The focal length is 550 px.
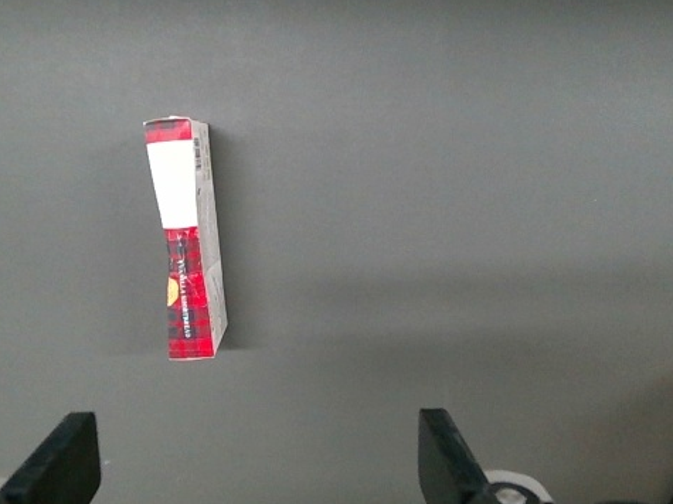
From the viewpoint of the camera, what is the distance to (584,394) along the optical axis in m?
0.59

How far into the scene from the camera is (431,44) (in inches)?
19.88

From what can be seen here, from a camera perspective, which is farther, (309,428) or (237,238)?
(309,428)

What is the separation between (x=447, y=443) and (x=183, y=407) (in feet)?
1.62

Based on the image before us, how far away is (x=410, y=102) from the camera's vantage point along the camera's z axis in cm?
51.5

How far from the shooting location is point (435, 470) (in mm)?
123

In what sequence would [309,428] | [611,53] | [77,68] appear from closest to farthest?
[77,68], [611,53], [309,428]

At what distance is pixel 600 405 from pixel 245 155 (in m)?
0.45

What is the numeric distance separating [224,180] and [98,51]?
0.538ft

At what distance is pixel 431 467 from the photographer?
0.13 m

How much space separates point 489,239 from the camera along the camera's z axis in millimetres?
548

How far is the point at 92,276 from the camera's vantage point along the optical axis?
527 mm

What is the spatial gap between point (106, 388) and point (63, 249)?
0.15 meters

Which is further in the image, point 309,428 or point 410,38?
point 309,428

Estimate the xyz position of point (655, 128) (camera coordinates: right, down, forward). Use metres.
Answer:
(0.300, -0.117, 0.538)

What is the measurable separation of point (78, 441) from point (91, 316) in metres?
0.45

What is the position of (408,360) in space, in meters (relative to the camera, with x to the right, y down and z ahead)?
(0.073, 0.110, 0.571)

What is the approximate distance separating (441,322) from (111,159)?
0.36 m

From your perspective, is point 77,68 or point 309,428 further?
point 309,428

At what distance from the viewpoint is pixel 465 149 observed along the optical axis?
52.7cm

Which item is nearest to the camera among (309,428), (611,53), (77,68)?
(77,68)

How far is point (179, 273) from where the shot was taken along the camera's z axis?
1.565 feet

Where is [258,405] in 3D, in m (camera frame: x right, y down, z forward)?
(-0.082, 0.159, 0.569)
